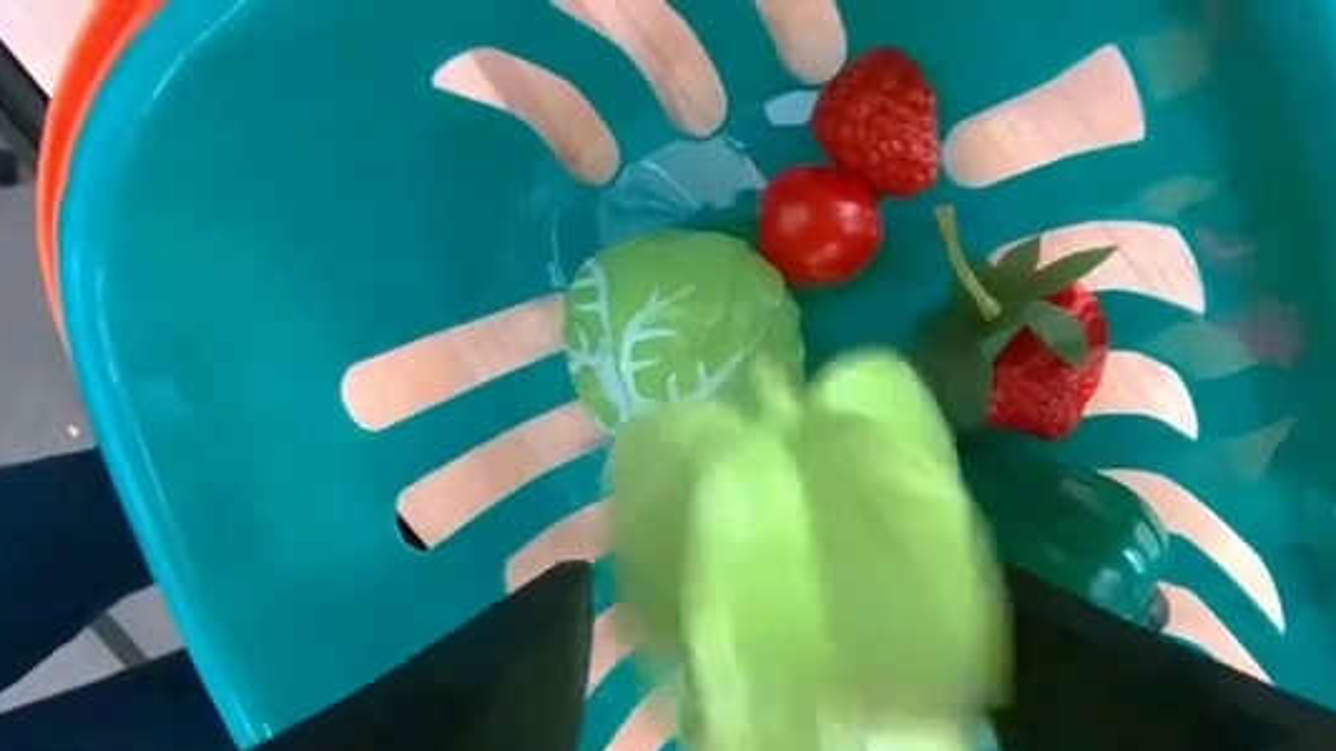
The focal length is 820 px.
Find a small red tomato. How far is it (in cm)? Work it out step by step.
Location: (822, 224)
Edges: (759, 226), (882, 226)
Size in the image = 882 - 759 = 123 px
True size ~ 2.4 cm
Depth = focal length * true size / size in the image = 820 * 2.4 / 123 = 16.0 cm
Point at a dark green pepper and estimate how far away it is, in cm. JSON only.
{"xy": [1093, 546], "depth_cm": 14.6}
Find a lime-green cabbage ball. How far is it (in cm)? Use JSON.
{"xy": [676, 332], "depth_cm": 15.4}
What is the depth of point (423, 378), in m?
0.173
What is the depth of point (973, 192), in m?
0.155
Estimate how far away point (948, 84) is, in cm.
14.8
